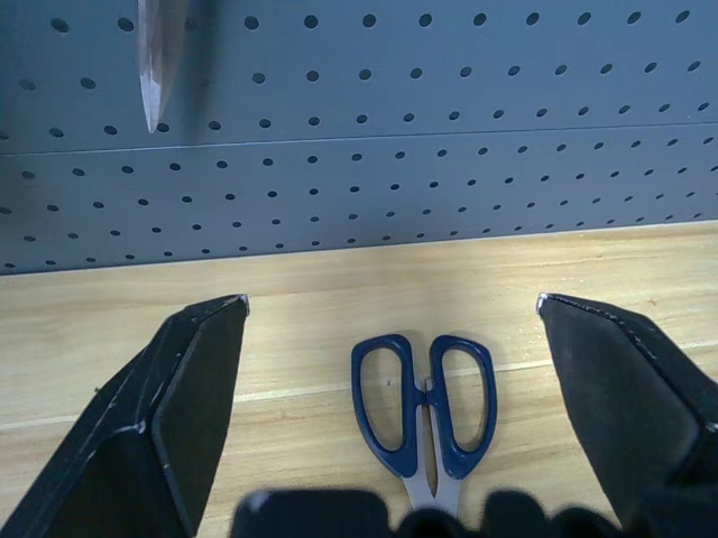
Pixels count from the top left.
- Determine whether the point at <374, 50> is positioned farther from the camera than the point at <255, 280>.
A. No
B. Yes
- A.
- Is the point at <646, 283> further away from the camera than the point at <194, 83>?
A. No
B. Yes
- B.
- How much distance separates the camera from the point at <274, 485>?
A. 22.4 cm
B. 12.9 cm
- A.
- Compute the norm of the vector from the point at <374, 50> to the point at <328, 288>.
A. 14.5 cm
B. 9.6 cm
C. 6.4 cm
D. 4.2 cm
- A.
- Depth check: which is nearer the camera, the point at <328, 288> or the point at <402, 37>?
A. the point at <402, 37>
B. the point at <328, 288>
- A.
- How distant is the point at <274, 485> from the point at <402, 37>?
A. 64.7 cm
B. 22.6 cm
C. 13.3 cm
D. 38.2 cm
- B.
